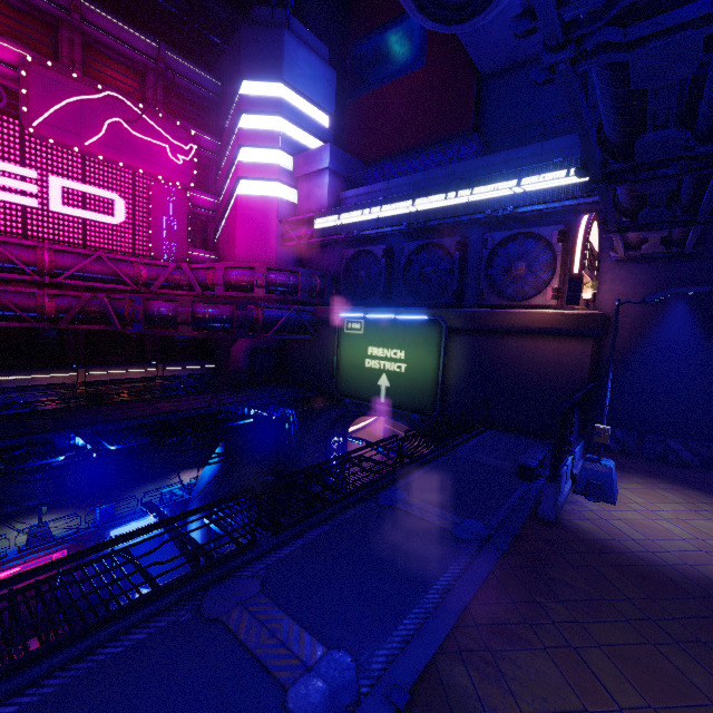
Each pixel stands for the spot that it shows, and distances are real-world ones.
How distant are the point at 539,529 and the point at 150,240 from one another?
28754 mm

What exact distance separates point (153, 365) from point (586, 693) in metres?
30.0

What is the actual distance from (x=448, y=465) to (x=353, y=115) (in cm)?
3484

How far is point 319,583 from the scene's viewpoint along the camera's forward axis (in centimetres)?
660

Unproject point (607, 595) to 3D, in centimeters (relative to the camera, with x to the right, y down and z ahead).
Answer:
(462, 439, 655)

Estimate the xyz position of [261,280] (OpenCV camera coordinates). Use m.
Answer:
(-6.31, -5.06, 23.62)

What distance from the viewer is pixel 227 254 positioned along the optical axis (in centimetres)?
2981

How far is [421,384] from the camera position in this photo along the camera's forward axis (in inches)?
781

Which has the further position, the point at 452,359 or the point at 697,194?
the point at 452,359

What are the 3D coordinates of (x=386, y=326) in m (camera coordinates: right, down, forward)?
(1.75, -1.75, 21.19)

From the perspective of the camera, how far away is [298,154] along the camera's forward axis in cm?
2867

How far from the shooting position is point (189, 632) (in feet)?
17.8

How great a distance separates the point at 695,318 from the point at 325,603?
18.7 meters

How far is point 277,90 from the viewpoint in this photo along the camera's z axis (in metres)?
28.5

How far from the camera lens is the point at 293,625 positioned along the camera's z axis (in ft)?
18.4

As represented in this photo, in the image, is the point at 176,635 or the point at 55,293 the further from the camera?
the point at 55,293

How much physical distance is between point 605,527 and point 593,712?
5.46 metres

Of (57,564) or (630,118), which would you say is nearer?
(57,564)

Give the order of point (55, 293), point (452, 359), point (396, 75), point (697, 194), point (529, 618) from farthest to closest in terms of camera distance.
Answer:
point (396, 75)
point (55, 293)
point (452, 359)
point (697, 194)
point (529, 618)

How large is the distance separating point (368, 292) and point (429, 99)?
691 inches

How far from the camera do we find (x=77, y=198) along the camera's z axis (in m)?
22.5

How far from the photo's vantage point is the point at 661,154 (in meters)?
7.17

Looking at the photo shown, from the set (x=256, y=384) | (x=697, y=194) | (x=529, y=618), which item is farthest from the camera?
(x=256, y=384)
